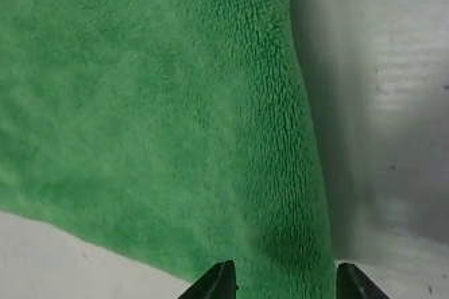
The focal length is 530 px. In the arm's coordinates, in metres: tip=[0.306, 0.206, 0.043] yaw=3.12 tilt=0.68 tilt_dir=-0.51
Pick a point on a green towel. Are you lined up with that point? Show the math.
Green towel: at (77, 42)
Where the gripper would land if it went straight down: (304, 258)
Offset right in the picture ≈ -0.095 m
Offset up in the picture ≈ 0.047 m
Picture right, in the arm's axes = (cos(yaw), sin(yaw)) = (cos(3.12), sin(3.12)) = (-1.000, 0.022)
Picture up, in the arm's axes = (-sin(yaw), cos(yaw)) = (-0.022, -1.000)
Move = offset right · picture right + offset up · picture up = -0.095 · (-1.000, 0.022) + 0.047 · (-0.022, -1.000) = (0.094, -0.049) m
New position = tip + move = (0.306, 0.206) + (0.094, -0.049) = (0.400, 0.157) m
Length of the move = √(0.094² + (-0.049)²) = 0.106 m
Lined up (within 0.02 m)? 0.106 ≥ 0.02, so no
